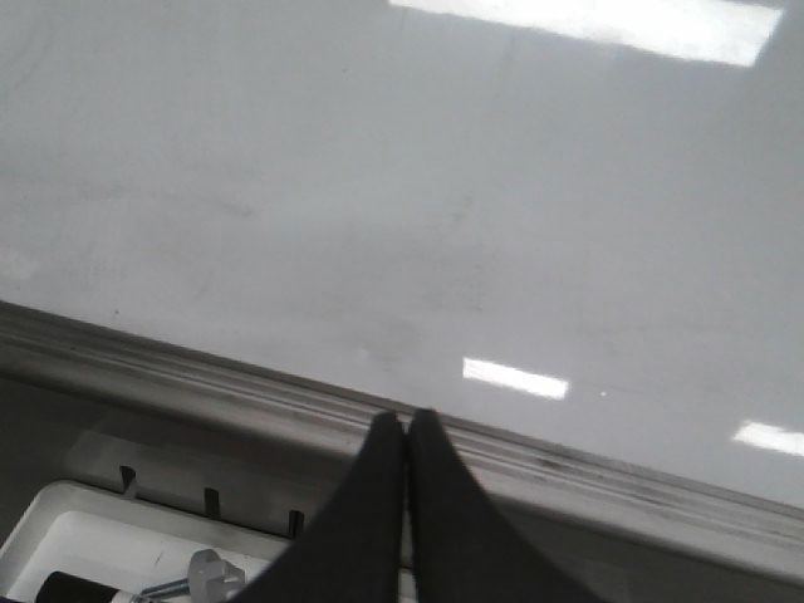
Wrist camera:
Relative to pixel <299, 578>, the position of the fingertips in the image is higher.
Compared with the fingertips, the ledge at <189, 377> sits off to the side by 0.06 m to the left.
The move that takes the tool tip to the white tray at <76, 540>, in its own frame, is 0.15 m to the left, 0.14 m down and 0.13 m forward.
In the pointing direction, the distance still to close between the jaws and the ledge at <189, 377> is 0.06 m.
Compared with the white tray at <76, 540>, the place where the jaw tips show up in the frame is higher.
